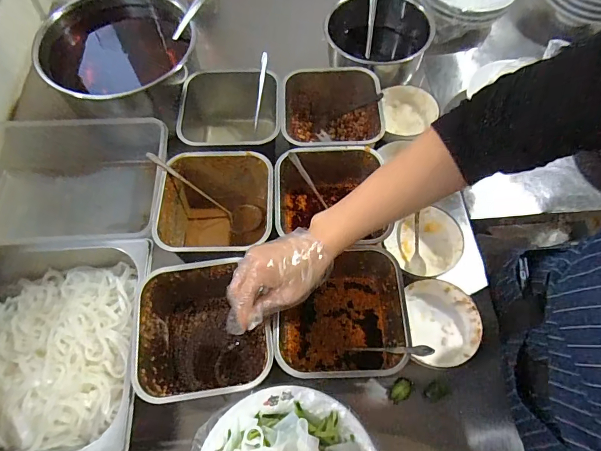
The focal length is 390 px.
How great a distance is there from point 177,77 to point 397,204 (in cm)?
44.9

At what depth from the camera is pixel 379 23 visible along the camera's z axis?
816 mm

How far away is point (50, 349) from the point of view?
487mm

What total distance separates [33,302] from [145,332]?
0.650 ft

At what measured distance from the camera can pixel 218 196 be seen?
647 mm

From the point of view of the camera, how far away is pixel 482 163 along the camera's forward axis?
40.7 cm

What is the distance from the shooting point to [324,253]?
0.427 m

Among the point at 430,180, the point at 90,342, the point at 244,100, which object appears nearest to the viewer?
the point at 430,180

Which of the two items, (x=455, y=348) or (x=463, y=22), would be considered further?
(x=463, y=22)

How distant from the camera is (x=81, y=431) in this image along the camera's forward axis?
0.464 metres

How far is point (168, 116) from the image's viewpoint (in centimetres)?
67.7

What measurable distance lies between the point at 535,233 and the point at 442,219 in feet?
0.715

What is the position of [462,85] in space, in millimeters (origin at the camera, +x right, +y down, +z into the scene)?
(321, -278, 778)

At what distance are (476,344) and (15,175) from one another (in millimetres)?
788

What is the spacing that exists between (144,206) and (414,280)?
44.8 centimetres

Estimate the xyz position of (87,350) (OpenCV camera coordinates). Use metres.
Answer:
(-0.270, 0.159, 0.497)

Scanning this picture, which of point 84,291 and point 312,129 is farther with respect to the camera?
point 312,129

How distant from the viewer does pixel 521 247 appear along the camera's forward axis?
2.280ft

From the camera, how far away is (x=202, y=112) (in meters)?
0.714

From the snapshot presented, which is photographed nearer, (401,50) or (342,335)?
(342,335)

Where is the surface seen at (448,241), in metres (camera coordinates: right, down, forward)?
(0.222, 0.024, 0.589)

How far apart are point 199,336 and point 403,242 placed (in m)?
0.335

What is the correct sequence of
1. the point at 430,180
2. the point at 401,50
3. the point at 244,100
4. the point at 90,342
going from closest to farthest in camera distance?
the point at 430,180, the point at 90,342, the point at 244,100, the point at 401,50
